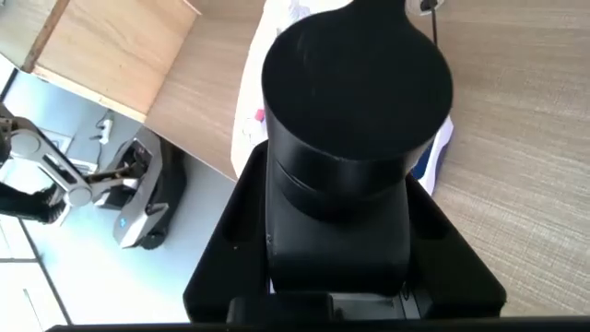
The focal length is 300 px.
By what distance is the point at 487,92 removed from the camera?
387 millimetres

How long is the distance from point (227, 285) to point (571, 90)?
1.451ft

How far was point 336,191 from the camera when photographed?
6.0cm

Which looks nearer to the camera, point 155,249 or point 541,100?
point 541,100

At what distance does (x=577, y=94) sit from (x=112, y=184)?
1868mm

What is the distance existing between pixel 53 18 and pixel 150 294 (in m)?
1.52

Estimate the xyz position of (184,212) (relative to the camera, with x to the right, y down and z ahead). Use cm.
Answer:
(-61.1, 26.8, 167.9)

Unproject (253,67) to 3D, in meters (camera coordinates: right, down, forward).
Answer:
(-0.074, -0.173, 0.539)

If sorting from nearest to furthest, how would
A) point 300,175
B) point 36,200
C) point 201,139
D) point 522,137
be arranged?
point 300,175
point 522,137
point 201,139
point 36,200

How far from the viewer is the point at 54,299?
87.94 inches

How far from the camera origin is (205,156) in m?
0.64

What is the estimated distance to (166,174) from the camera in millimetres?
1586

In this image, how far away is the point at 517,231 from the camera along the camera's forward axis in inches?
13.11

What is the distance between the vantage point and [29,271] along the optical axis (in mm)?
2502

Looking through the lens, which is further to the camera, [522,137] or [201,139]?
[201,139]

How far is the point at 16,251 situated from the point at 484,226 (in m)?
3.63

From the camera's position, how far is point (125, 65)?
0.73 metres

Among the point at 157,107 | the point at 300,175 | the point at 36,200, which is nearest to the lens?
the point at 300,175

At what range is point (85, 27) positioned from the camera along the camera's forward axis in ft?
2.13

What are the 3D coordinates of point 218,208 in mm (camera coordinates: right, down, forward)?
(-384, 226, 1536)

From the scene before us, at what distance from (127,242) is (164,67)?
1.12m

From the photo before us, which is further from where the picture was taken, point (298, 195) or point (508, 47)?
point (508, 47)
